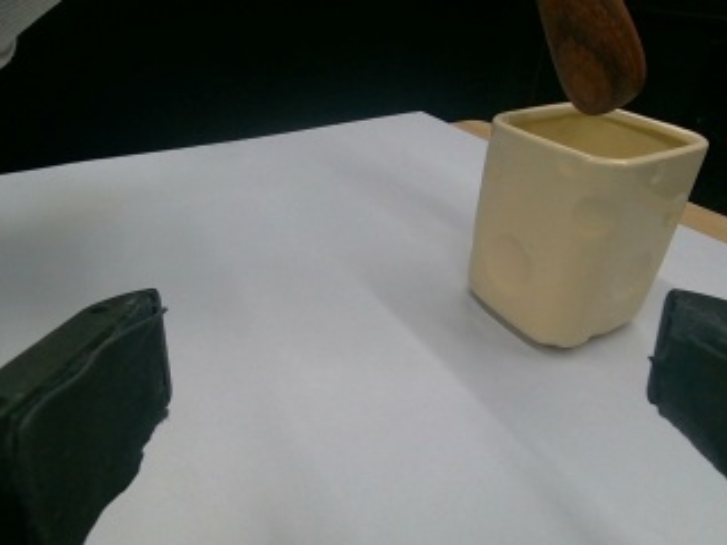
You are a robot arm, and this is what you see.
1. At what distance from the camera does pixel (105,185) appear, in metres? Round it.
0.43
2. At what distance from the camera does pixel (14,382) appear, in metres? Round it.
0.06
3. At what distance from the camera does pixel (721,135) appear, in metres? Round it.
1.72
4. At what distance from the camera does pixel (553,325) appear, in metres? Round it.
0.25
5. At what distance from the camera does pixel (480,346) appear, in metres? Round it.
0.27
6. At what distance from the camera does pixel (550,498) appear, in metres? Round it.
0.20
